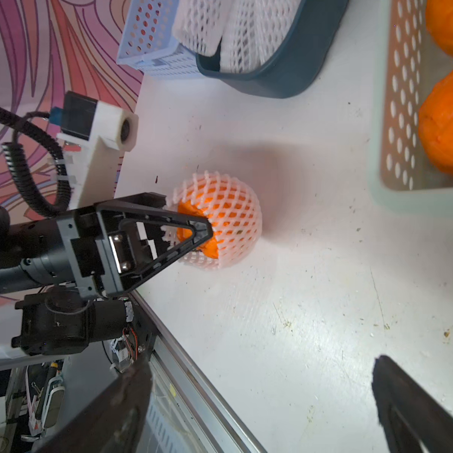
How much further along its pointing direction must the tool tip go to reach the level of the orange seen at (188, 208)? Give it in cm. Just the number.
13.3
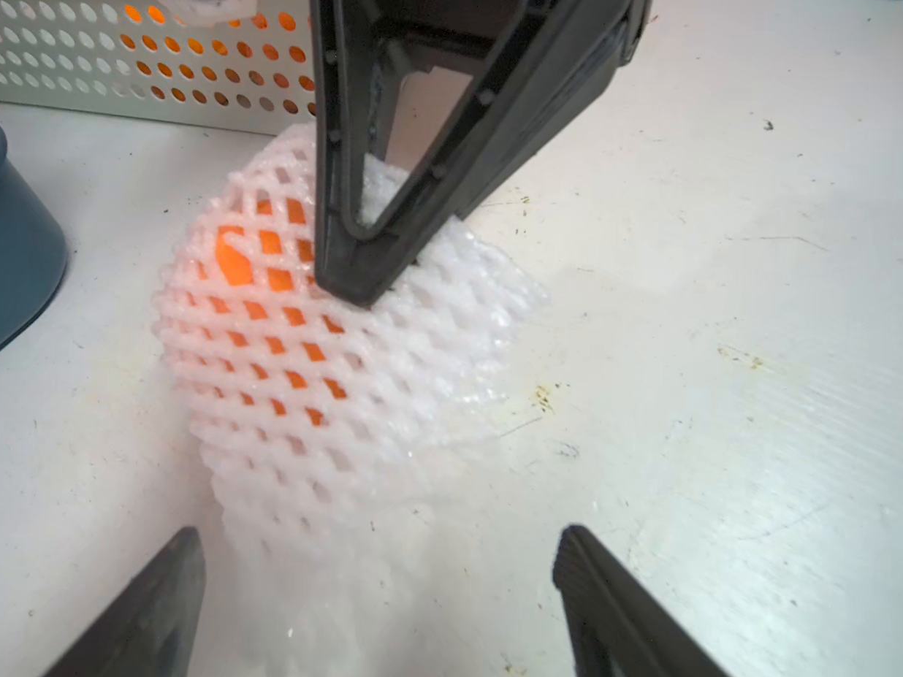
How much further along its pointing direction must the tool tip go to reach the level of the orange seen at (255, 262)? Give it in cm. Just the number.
4.5
